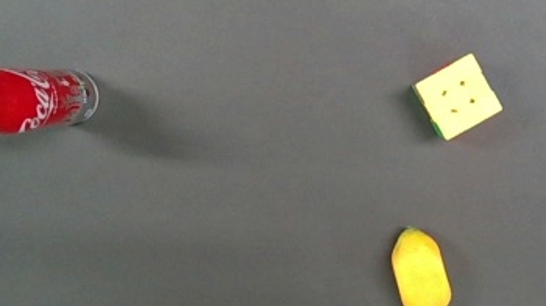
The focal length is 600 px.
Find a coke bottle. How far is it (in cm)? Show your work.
Position in the image: (7, 100)
Endpoints: (7, 69), (7, 133)
Apparent span = 133 - 69 = 64 px
Actual span: about 4.6 cm
Distance from the camera = focal length * actual span / apparent span = 600 * 4.6 / 64 = 43.1 cm
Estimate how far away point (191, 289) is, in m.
0.589
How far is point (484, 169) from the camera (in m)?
0.578
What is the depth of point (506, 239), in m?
0.584
